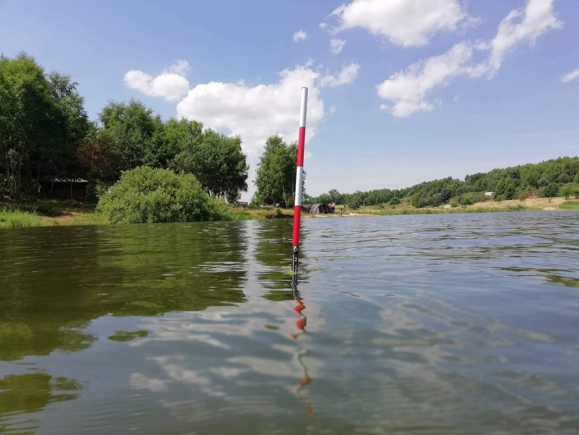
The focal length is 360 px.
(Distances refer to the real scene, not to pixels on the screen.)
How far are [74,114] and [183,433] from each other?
209 feet

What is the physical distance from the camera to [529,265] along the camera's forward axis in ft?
21.0

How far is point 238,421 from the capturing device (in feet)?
5.84

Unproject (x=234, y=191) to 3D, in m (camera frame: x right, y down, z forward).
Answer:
(-10.41, -4.96, 68.56)

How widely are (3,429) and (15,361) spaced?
98 cm

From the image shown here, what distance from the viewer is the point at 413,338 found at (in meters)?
2.89

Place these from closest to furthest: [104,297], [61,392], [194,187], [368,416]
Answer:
[368,416], [61,392], [104,297], [194,187]

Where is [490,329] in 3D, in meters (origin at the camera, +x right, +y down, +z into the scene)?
(1.71, 0.95, 3.10)

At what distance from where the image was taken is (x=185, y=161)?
5756 cm

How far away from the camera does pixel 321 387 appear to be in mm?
2074

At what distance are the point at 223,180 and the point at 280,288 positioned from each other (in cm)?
6096

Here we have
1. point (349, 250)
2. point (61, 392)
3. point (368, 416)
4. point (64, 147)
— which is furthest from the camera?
point (64, 147)

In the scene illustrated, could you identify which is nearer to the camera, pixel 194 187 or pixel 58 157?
pixel 194 187

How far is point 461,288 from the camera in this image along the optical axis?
15.2ft

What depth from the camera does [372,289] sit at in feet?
15.1

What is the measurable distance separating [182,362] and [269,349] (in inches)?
24.2

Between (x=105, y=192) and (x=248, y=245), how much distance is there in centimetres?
3192

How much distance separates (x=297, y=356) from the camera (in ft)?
8.29

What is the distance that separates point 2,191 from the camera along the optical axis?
43.4m

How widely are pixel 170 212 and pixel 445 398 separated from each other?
34091 millimetres

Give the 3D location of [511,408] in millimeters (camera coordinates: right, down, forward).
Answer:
(1130, 968, 1852)

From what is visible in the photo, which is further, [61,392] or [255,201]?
[255,201]
